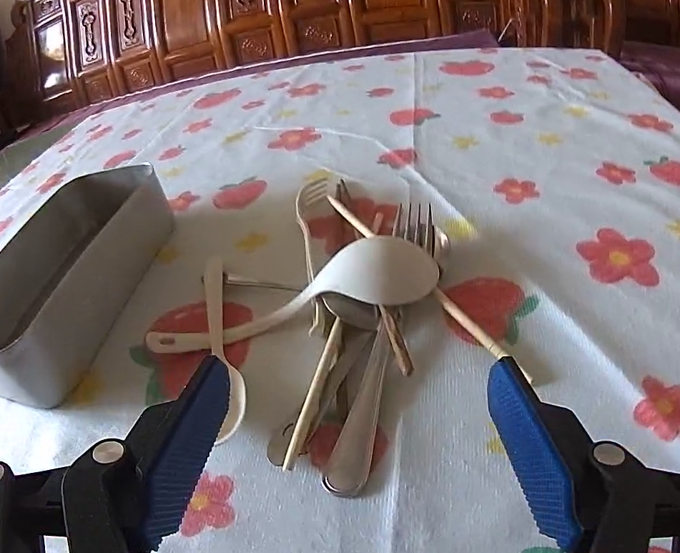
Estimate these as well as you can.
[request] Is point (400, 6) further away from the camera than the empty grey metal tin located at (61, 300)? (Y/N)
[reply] Y
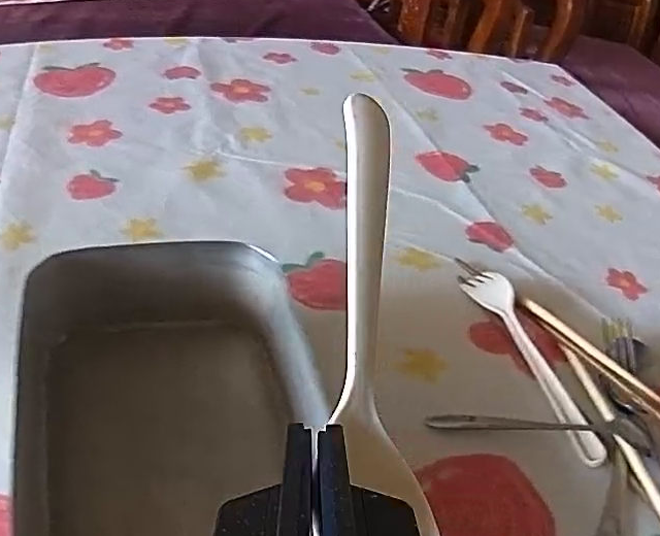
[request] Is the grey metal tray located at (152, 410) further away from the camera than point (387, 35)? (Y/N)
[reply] N
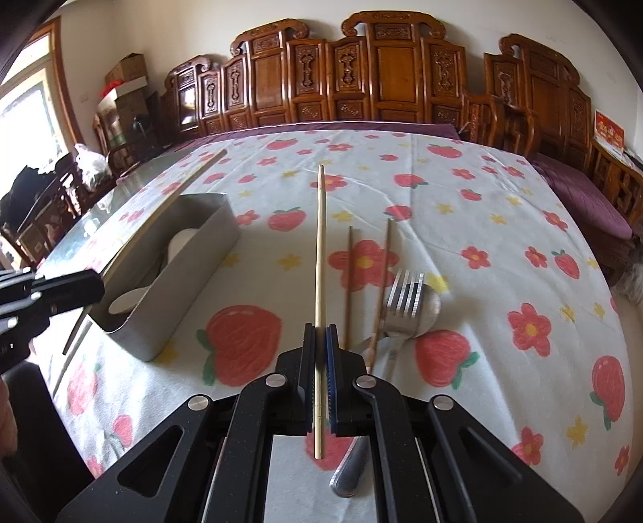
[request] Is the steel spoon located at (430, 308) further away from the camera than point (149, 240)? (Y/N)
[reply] N
